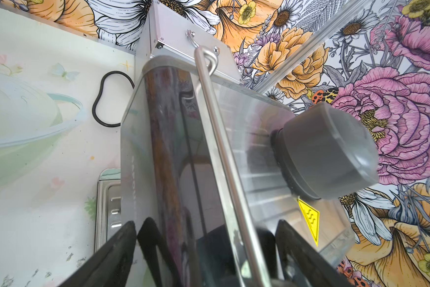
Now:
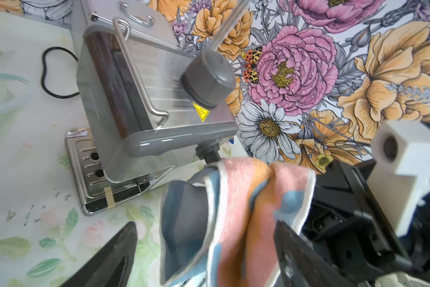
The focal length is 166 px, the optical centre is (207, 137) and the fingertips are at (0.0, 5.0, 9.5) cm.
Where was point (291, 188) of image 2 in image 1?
out of view
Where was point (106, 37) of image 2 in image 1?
[175, 75]
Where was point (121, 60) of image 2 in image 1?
[193, 109]
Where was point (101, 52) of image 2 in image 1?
[162, 95]
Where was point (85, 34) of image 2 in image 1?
[146, 67]
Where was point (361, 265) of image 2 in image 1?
out of view
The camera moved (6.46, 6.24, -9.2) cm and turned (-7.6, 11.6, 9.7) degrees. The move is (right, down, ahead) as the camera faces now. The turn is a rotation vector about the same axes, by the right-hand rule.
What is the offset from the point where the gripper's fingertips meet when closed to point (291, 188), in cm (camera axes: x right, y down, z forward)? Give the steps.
In image 1: out of view, so can't triangulate
Depth by eye ≈ 15.0 cm
Right of the camera ≈ 7.6 cm
Down from the camera ≈ 4.3 cm
From the fingertips = (right, down, depth) - fingertips = (7.6, 4.3, 15.0) - (0.0, 5.0, 9.5) = (7.6, -0.7, 5.5) cm
Would closing now pinch that exact spot? no
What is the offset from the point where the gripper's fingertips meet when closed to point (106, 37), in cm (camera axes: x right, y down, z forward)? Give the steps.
In image 1: (175, 75)
Lens distortion: small, but non-square pixels can throw off triangulation
Depth by eye ≈ 19.4 cm
Right of the camera ≈ -11.8 cm
Down from the camera ≈ -11.0 cm
From the fingertips = (right, down, depth) - fingertips = (-11.8, -11.0, 19.4) - (0.0, 5.0, 9.5) = (-11.8, -16.0, 9.9) cm
Would closing now pinch that exact spot? no
